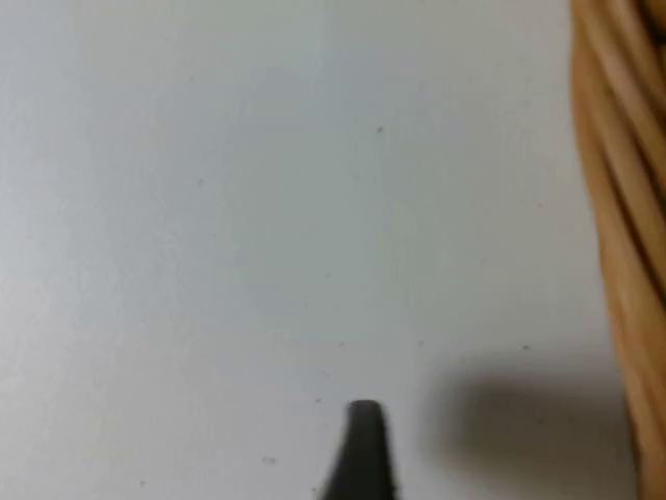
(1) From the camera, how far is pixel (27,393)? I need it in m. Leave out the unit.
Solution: 0.143
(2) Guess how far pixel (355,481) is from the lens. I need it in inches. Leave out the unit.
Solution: 3.3
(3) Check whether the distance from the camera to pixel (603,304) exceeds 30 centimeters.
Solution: No
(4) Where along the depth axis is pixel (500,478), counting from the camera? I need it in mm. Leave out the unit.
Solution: 138
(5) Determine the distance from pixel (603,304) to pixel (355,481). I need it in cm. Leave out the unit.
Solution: 7.7
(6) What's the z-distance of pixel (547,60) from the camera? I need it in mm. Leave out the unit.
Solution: 135
